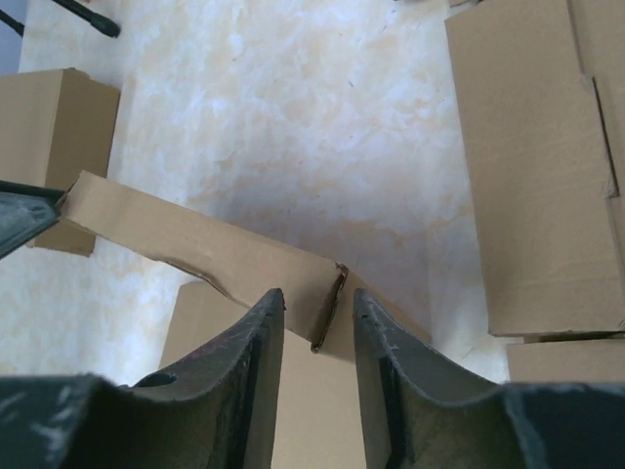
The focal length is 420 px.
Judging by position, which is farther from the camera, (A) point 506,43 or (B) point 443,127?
(B) point 443,127

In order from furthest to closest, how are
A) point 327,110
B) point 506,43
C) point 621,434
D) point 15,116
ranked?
point 15,116 > point 327,110 > point 506,43 > point 621,434

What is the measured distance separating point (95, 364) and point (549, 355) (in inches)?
17.52

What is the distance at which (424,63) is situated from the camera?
10.84 inches

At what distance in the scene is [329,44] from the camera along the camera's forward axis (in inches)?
12.62

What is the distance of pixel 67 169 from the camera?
1.458 ft

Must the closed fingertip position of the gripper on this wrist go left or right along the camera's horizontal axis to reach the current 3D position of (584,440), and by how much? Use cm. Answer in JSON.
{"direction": "right", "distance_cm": 1.7}

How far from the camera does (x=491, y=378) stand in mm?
235

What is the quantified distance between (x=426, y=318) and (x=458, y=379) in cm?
19.5

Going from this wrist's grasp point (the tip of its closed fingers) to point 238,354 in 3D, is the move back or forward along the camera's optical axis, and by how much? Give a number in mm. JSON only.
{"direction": "back", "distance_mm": 63}

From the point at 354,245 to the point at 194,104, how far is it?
223 mm

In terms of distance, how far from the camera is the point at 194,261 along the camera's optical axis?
0.628 feet

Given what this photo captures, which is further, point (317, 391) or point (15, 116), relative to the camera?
point (15, 116)

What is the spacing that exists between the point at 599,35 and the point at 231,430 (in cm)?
23.1

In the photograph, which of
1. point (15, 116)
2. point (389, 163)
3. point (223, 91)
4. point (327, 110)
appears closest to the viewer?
point (389, 163)

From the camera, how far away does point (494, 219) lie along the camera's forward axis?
211mm

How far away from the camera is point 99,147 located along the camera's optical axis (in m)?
0.47

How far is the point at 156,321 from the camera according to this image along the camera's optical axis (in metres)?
0.41

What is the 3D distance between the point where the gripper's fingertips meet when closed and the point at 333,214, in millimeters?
160

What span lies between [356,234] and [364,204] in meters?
0.02

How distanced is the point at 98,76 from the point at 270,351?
20.40 inches

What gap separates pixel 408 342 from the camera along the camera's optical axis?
9.3cm

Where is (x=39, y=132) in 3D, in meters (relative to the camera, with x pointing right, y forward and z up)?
(-0.279, 0.441, 0.105)

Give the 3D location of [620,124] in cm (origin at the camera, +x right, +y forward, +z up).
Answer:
(14.1, 18.5, 5.0)

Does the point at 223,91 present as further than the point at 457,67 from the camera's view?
Yes

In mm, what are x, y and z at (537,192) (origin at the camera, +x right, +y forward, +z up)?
(109, 199, 20)

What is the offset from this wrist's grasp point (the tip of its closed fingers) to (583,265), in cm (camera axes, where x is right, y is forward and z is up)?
(12.0, 3.5, 0.8)
